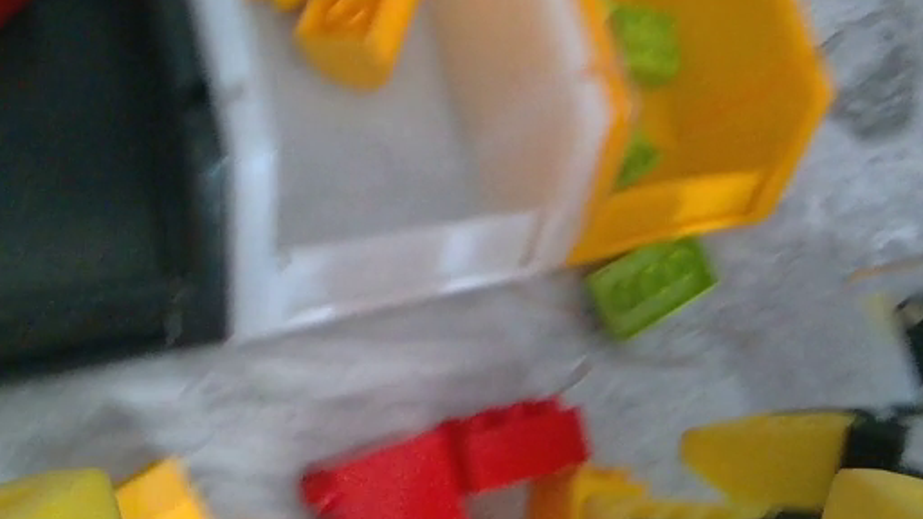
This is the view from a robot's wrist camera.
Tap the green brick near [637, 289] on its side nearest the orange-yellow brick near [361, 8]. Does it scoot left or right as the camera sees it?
right

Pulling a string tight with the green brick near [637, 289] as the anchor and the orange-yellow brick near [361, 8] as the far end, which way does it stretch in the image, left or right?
left

